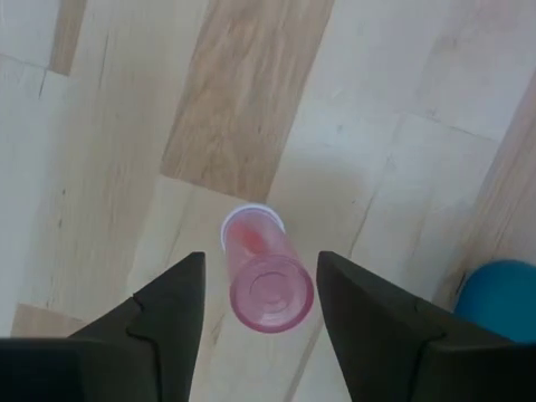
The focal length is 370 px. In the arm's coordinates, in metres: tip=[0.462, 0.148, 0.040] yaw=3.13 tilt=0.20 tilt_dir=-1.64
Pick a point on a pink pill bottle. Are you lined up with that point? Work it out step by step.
Pink pill bottle: pixel (267, 284)
Spot straight below the gripper: (264, 265)
Gap right in the image: about -0.001 m
Gap up in the image: about 0.001 m
Image right, in the arm's axes = (cos(yaw), sin(yaw)) = (cos(3.13), sin(3.13)) = (-1.000, 0.012)
Image up, in the arm's axes = (-sin(yaw), cos(yaw)) = (-0.012, -1.000)
Move = gap right * image right + gap up * image up = -0.001 * (-1.000, 0.012) + 0.001 * (-0.012, -1.000) = (0.001, -0.001) m
New position = tip + move = (0.462, 0.148) + (0.001, -0.001) = (0.463, 0.147) m
Length of the move = sqrt(0.001^2 + (-0.001)^2) = 0.001 m
Lined up (within 0.02 m)? 0.001 < 0.02, so yes
